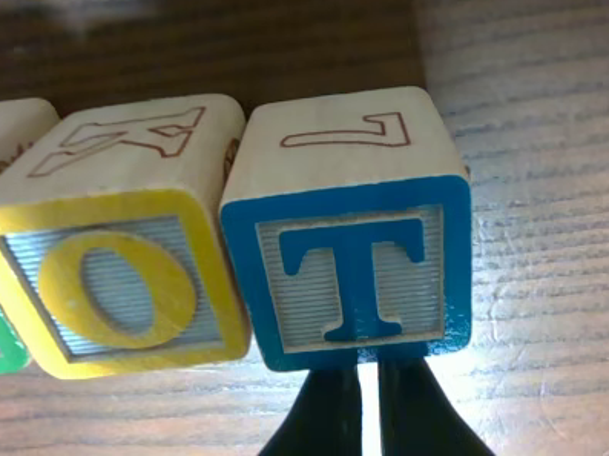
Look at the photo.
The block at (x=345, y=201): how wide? about 1.2 in
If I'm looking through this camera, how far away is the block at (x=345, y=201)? about 2.3 in
